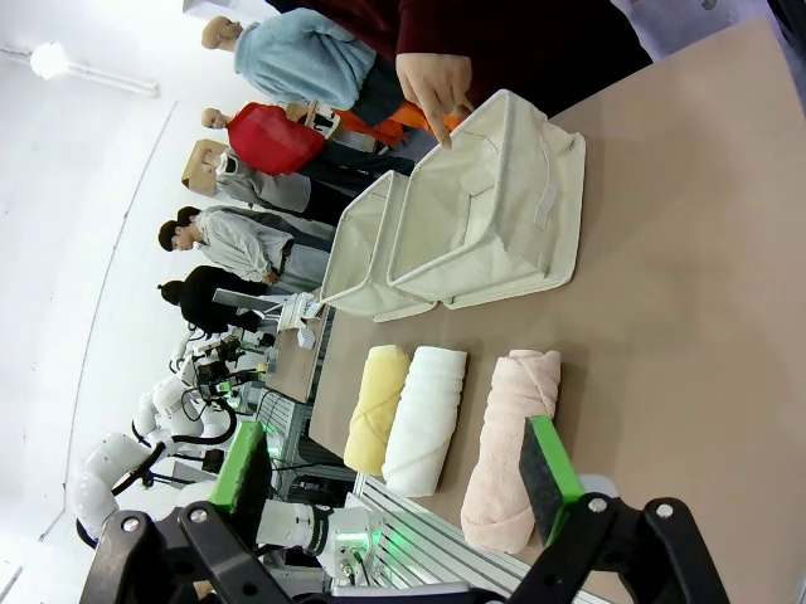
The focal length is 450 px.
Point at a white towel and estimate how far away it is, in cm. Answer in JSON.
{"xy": [423, 427], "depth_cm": 60.1}
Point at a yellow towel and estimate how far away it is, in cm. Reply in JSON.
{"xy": [384, 368], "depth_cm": 77.0}
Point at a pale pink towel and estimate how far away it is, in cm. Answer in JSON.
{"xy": [496, 512], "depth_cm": 41.5}
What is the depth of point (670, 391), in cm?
35.5
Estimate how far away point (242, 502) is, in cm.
10.2
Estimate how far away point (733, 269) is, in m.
0.33
